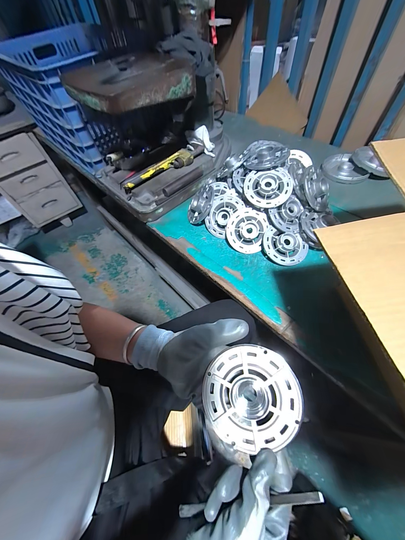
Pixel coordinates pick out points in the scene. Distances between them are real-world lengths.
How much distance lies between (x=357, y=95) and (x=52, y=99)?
957 mm

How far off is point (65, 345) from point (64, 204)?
163.6cm

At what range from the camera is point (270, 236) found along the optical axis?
0.49m

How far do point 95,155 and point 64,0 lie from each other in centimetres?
210.4

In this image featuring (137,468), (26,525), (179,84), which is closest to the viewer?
(26,525)

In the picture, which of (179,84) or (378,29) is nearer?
(179,84)

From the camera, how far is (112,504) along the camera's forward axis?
0.28m

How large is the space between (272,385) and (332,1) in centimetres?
111.2

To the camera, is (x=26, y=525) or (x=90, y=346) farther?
(x=90, y=346)

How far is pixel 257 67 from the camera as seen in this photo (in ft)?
2.75

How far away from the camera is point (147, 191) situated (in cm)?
60.4

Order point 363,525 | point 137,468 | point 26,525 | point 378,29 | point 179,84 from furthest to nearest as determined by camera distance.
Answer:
point 363,525, point 378,29, point 179,84, point 137,468, point 26,525

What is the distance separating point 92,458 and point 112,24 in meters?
0.78

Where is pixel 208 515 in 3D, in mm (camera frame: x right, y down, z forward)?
(5, 234, 193)

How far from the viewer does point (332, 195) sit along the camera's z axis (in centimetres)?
66.3

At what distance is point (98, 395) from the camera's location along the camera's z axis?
0.946 feet

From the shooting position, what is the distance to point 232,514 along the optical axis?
0.599ft

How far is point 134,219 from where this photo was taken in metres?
1.74

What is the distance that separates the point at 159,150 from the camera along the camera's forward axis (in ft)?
2.39

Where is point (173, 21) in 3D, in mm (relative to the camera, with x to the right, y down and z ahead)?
(-108, -922, 751)

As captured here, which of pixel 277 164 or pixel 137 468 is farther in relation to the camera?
pixel 277 164

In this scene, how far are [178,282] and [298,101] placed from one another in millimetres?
921

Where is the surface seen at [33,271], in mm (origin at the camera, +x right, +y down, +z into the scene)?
(-194, 2, 233)
